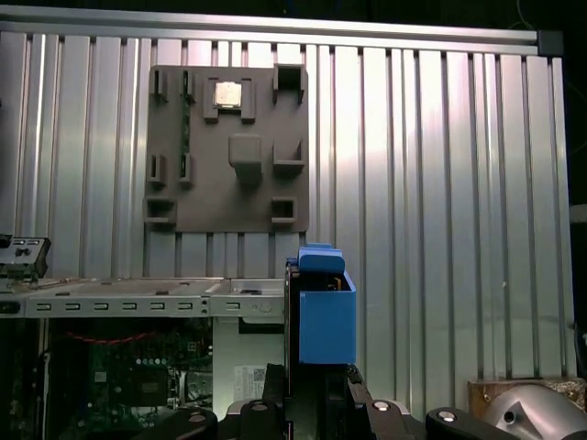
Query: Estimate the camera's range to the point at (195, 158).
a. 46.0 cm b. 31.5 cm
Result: a
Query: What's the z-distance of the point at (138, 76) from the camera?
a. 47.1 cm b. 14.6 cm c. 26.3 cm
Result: a
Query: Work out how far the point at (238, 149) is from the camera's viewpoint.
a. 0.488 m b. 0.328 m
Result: b
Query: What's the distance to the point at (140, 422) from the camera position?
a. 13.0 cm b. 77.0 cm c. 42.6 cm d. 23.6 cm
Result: c
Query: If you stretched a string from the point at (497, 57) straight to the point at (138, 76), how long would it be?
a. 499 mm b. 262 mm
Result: a
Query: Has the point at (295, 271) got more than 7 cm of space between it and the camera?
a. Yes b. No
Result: a
